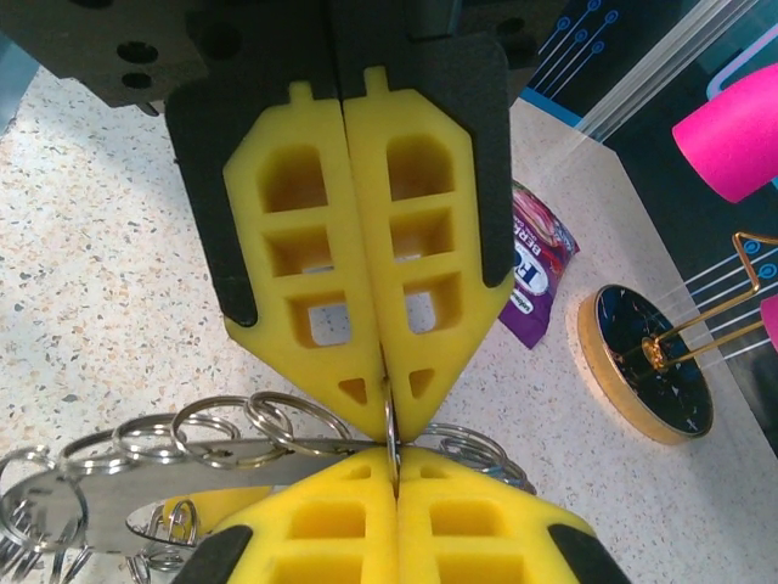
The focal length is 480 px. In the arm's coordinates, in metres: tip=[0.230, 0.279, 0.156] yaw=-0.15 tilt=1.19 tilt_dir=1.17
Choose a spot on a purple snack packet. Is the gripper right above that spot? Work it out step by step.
Purple snack packet: pixel (543, 243)
Spot straight below the gripper: (208, 571)
Error right in the image ≈ 0.218 m
Error up in the image ≈ 0.263 m
Image right, in the arm's axes = (cos(yaw), sin(yaw)) = (cos(-0.15), sin(-0.15)) = (0.989, -0.149)
Image up, in the arm's axes = (-sin(yaw), cos(yaw)) = (0.149, 0.989)
Move = error right × image right + error up × image up = 0.218 × (0.989, -0.149) + 0.263 × (0.149, 0.989) = (0.255, 0.228) m
Goal = tip + move = (0.230, 0.279) + (0.255, 0.228) = (0.485, 0.507) m
Distance to move = √(0.255² + 0.228²) = 0.342 m
Lined up (within 0.02 m)? 0.342 ≥ 0.02, so no
